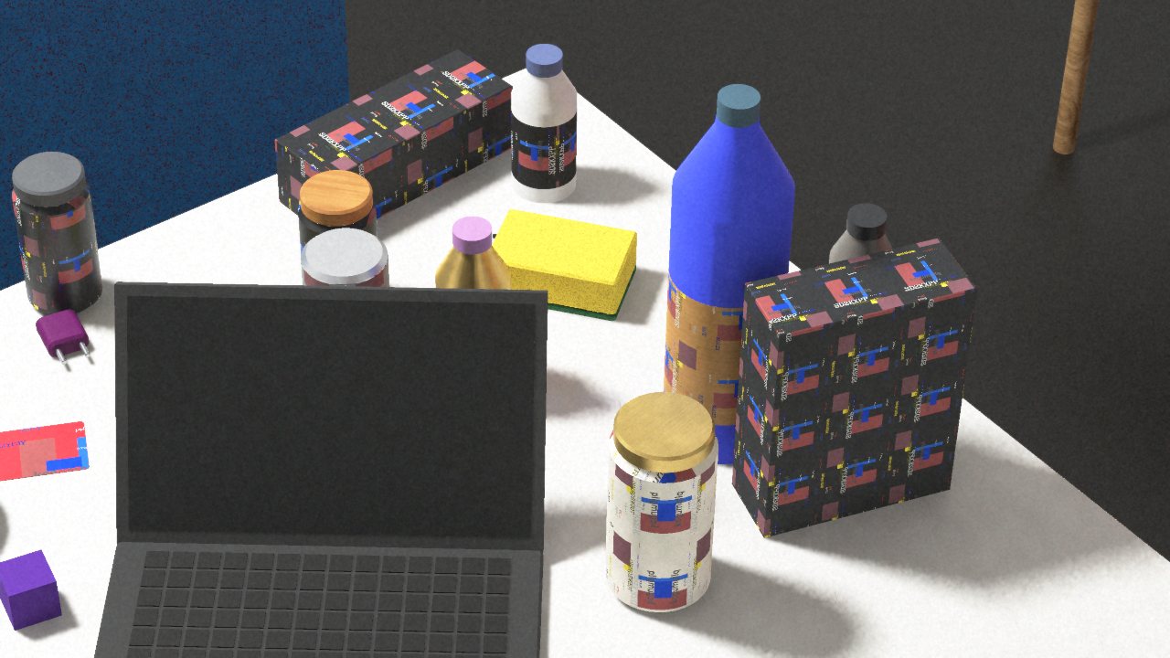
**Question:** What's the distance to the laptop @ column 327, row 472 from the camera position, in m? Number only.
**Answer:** 2.01

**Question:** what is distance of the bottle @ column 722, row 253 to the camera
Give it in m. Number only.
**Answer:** 1.97

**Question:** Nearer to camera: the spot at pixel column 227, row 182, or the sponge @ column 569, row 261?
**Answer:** sponge @ column 569, row 261

